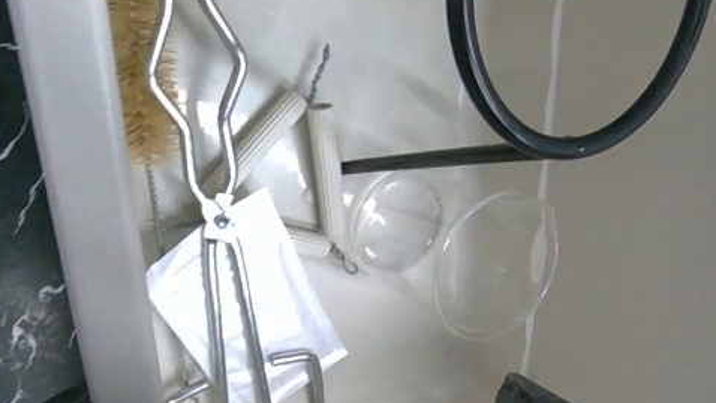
### Which of the two gets the smaller horizontal pixel coordinate, the clay triangle @ (313, 171) or the brush @ (135, 65)?
the brush

### If you packed items into a bag while scanning the picture left to right, would the clay triangle @ (313, 171) go in after the brush @ (135, 65)?
yes

